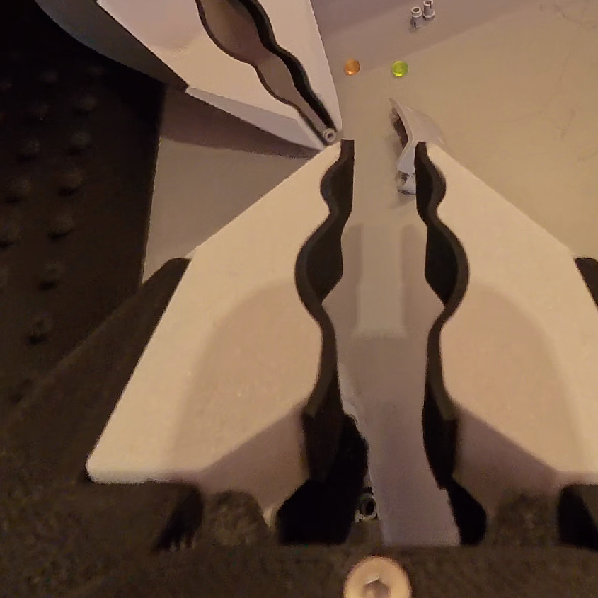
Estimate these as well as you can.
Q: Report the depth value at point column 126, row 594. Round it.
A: 6 centimeters.
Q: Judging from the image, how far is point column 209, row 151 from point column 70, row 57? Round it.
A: 9 centimeters.
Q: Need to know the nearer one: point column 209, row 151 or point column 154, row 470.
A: Point column 154, row 470.
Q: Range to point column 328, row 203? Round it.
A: 11 centimeters.
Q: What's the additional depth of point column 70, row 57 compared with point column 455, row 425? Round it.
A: 22 centimeters.
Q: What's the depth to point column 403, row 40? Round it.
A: 27 centimeters.
